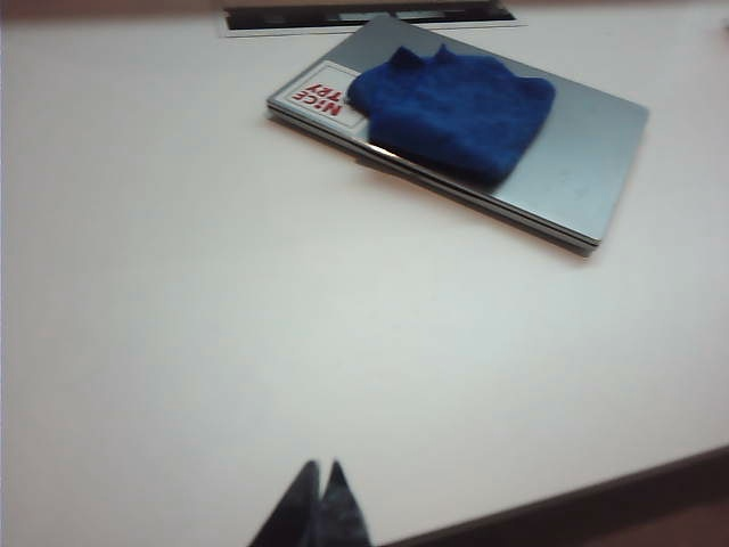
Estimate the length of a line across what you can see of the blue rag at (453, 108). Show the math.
Real size ~ 17.2 cm
Opposite edges: (357, 76), (534, 136)
Size in pixels = sqrt((534 - 357)**2 + (136 - 76)**2) = 187 px
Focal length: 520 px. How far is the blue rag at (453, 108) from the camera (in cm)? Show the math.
Depth = focal length * real size / size in pixels = 520 * 17.2 / 187 = 47.8 cm
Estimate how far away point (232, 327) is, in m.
0.349
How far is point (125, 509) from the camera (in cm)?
27.4
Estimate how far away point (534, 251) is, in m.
0.421
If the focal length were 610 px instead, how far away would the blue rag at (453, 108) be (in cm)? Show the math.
Depth = focal length * real size / size in pixels = 610 * 17.2 / 187 = 56.1 cm
